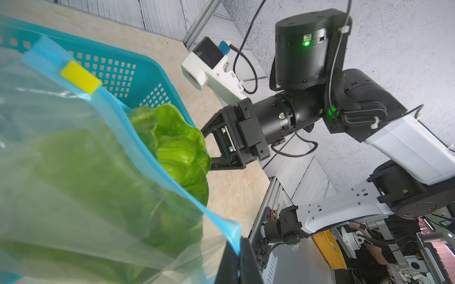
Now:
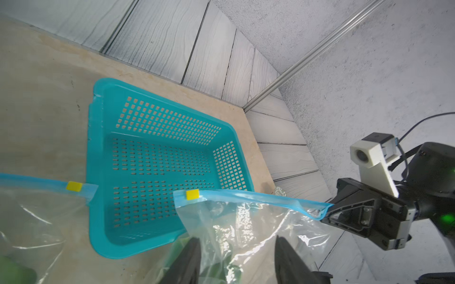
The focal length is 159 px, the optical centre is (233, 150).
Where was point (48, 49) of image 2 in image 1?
out of view
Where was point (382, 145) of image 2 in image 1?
moved
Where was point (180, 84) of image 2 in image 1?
[55, 2]
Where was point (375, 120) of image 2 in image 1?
hidden
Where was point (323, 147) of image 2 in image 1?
hidden
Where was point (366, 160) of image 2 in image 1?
moved
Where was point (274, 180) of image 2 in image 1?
hidden
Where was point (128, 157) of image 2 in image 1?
out of view
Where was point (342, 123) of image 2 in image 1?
hidden
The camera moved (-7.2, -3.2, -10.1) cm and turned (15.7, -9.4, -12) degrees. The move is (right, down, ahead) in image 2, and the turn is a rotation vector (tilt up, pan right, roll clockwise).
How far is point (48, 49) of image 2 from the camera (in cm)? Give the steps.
In image 1: out of view, so can't triangulate
Estimated depth ≈ 30.5 cm
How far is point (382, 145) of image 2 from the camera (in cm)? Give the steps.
In image 1: it moved, so can't triangulate
Estimated depth ≈ 20.8 cm
